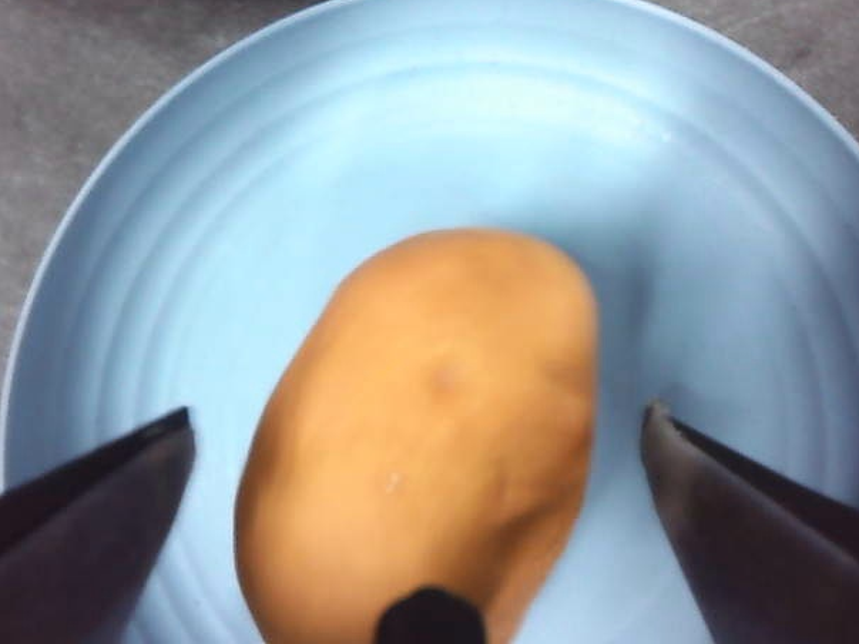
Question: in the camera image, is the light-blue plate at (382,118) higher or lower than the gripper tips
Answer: higher

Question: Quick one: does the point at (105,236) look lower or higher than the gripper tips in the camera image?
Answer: higher

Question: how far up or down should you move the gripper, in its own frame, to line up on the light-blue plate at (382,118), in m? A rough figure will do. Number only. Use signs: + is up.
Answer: 0.06

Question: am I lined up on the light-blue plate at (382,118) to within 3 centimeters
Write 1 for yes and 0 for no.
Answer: 0

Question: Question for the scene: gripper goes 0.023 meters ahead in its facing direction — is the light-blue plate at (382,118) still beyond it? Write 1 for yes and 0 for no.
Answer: 1

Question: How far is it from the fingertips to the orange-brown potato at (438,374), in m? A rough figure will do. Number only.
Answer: 0.04

